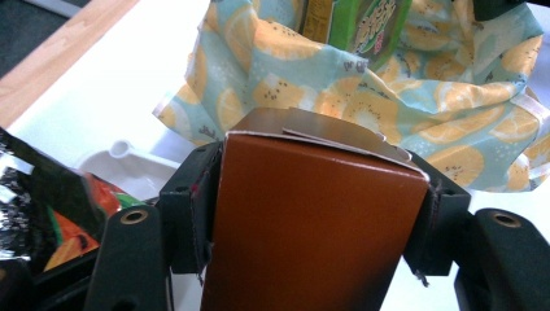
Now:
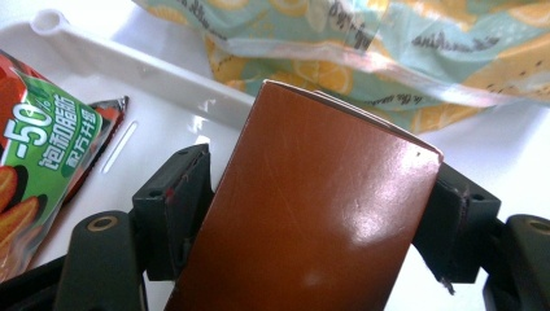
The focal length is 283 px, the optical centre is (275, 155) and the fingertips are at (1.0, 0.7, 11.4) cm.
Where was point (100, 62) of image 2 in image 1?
[151, 169]
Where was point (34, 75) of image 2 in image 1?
[120, 192]
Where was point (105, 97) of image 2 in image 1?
[153, 192]
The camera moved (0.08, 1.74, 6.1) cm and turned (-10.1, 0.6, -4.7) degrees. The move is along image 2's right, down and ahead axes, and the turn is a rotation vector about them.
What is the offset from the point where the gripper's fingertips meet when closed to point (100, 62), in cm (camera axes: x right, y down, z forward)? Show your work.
In image 1: (151, 169)
Lens distortion: small
With the camera's turn undone = (151, 169) rotated by (10.1, -0.6, 4.7) degrees = (147, 108)
Shift in x = 147 − 100 = 47 px
Pixels from centre = 147 − 275 = -128 px
Depth = (focal length × move right − pixels from centre × move ahead) / shift = (283 × 0.08 − (-128) × 6.1) / 47 = (22.64 − (-780.8)) / 47 = 803.44 / 47 = 17.1 cm
Right of the camera = (x − centre x) × depth / focal length = (100 − 275) × 17.1 / 283 = -10.6 cm
Down from the camera = (y − centre y) × depth / focal length = (62 − 155) × 17.1 / 283 = -5.6 cm
Offset = (right, down, depth) − fingertips = (-10.6, -5.6, 17.1) − (1.0, 0.7, 11.4) = (-11.6, -6.3, 5.7) cm
If I closed now, would that point be between the fingertips? no
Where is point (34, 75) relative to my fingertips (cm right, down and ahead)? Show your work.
In image 1: (120, 192)
Lens distortion: small
With the camera's turn undone = (120, 192) rotated by (10.1, -0.6, 4.7) degrees = (116, 129)
Shift in x = 116 − 34 = 82 px
Pixels from centre = 116 − 275 = -159 px
Depth = (focal length × move right − pixels from centre × move ahead) / shift = (283 × 0.08 − (-159) × 6.1) / 82 = (22.64 − (-969.9)) / 82 = 992.54 / 82 = 12.1 cm
Right of the camera = (x − centre x) × depth / focal length = (34 − 275) × 12.1 / 283 = -10.3 cm
Down from the camera = (y − centre y) × depth / focal length = (75 − 155) × 12.1 / 283 = -3.4 cm
Offset = (right, down, depth) − fingertips = (-10.3, -3.4, 12.1) − (1.0, 0.7, 11.4) = (-11.3, -4.1, 0.7) cm
If I closed now, would that point be between the fingertips? no
